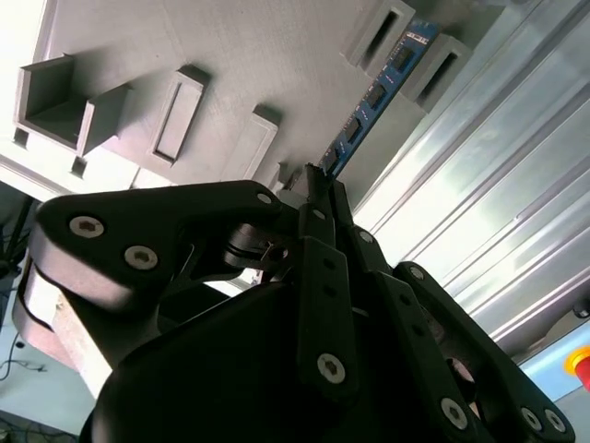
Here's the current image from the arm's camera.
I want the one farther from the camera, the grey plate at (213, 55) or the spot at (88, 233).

the grey plate at (213, 55)

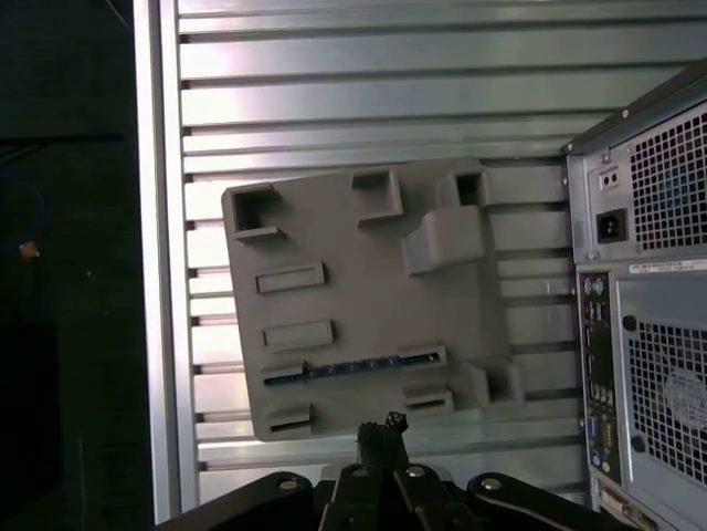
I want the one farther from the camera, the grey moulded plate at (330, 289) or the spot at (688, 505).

the grey moulded plate at (330, 289)

